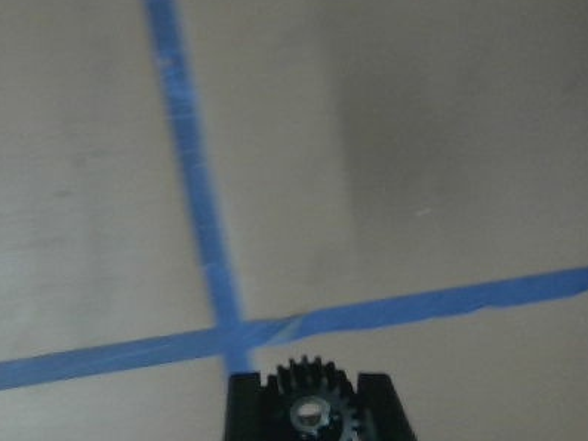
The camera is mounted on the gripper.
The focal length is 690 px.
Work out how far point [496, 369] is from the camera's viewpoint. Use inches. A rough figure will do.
10 in
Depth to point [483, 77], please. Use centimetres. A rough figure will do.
22 cm
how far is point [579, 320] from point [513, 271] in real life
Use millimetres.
30 mm
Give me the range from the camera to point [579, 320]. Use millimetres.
245 mm
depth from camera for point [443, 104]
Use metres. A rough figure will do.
0.22 m
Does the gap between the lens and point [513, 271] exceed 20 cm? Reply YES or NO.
YES
